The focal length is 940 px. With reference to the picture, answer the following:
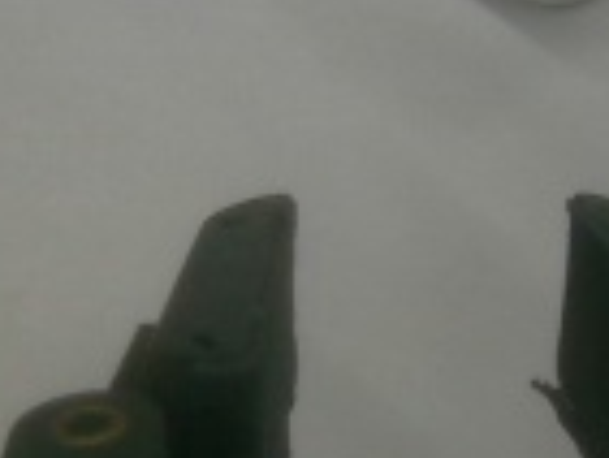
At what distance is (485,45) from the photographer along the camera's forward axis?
0.199 metres

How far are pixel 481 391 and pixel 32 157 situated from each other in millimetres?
103

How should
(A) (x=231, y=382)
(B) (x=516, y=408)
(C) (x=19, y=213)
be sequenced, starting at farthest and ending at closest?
(C) (x=19, y=213) > (B) (x=516, y=408) > (A) (x=231, y=382)

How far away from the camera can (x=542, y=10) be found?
202 millimetres

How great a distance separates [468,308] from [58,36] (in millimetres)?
109

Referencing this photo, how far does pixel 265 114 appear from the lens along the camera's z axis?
0.197 meters

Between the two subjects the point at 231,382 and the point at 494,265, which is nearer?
the point at 231,382

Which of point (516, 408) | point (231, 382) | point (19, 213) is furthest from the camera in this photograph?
point (19, 213)

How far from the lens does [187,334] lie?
76 mm

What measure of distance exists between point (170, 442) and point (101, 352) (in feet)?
0.358

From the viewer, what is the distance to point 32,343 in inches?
7.09

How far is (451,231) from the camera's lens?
18.2 centimetres

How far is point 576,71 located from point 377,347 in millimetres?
73

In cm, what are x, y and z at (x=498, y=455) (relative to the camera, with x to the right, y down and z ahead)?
(3.4, 3.9, 16.3)

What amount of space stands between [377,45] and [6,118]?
0.081 metres

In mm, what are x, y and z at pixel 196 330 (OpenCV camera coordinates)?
(-9, 8, 77)

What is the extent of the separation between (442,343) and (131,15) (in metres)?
0.102

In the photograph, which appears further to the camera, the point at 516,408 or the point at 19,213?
the point at 19,213

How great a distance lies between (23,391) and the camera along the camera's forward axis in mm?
176

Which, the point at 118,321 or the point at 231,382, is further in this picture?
the point at 118,321

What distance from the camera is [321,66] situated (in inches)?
7.90

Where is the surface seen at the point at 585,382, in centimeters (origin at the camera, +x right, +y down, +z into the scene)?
(2.8, 1.5, 9.3)

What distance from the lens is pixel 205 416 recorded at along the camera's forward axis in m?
0.072
